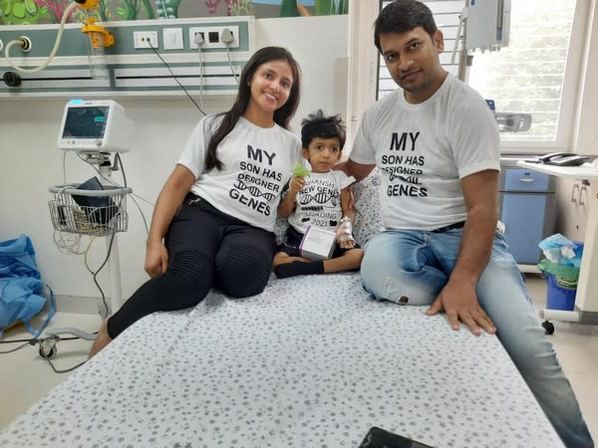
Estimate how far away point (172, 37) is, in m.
1.969
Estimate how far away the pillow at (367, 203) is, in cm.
165.4
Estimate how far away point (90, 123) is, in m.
1.636
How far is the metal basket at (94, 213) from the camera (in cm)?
162.3
